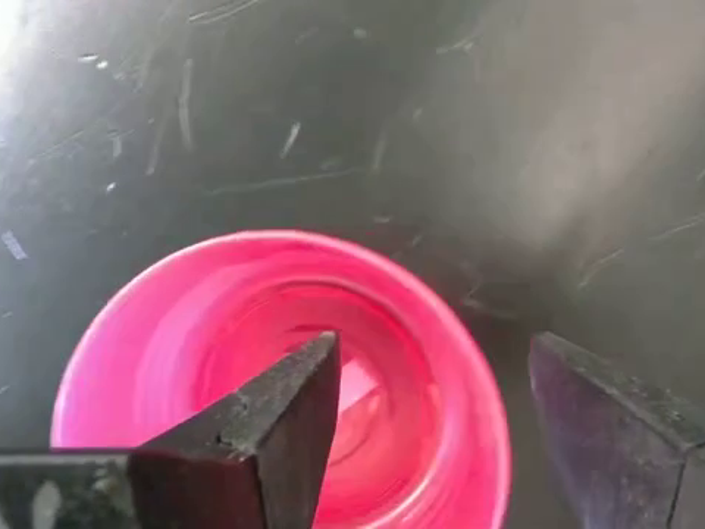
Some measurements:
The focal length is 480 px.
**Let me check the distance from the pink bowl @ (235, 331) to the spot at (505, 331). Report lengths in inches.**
3.6 inches

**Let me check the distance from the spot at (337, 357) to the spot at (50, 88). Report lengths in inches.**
6.1 inches

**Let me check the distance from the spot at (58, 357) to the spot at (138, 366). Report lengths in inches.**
2.2 inches

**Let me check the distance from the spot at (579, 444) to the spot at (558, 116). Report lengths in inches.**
4.4 inches

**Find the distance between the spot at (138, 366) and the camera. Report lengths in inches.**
Approximately 5.9 inches.

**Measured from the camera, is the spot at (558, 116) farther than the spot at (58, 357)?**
no

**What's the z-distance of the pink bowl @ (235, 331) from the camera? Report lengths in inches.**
Around 6.5 inches.

